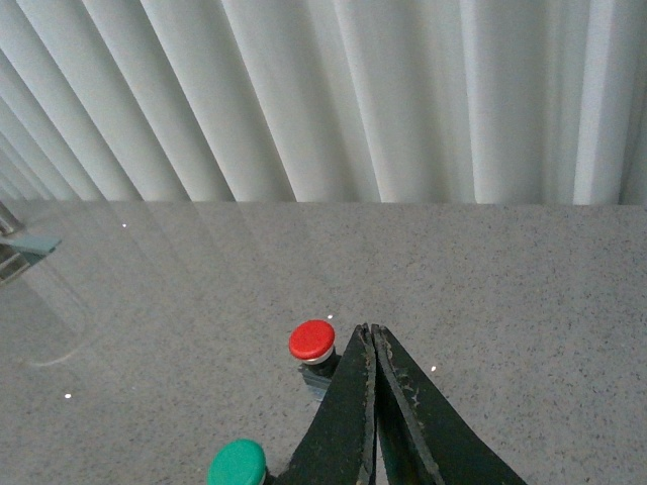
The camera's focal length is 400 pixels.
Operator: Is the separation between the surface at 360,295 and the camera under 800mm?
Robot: Yes.
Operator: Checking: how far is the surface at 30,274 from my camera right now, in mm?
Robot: 790
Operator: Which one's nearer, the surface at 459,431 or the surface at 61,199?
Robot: surface at 459,431
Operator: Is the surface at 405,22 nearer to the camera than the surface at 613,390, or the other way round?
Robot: surface at 613,390
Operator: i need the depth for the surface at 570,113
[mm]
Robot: 453
